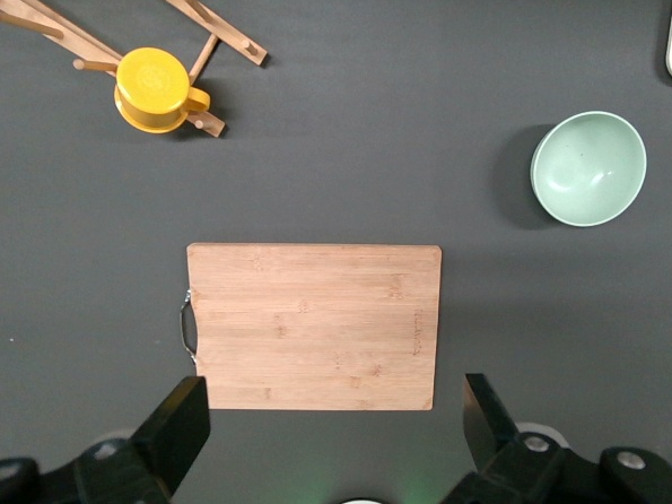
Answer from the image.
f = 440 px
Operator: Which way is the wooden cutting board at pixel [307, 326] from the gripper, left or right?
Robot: Left
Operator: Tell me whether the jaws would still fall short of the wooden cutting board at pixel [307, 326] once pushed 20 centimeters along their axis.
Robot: Yes
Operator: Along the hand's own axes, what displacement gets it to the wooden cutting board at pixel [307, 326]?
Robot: Left: 6.7 centimeters, down: 9.4 centimeters, forward: 42.0 centimeters
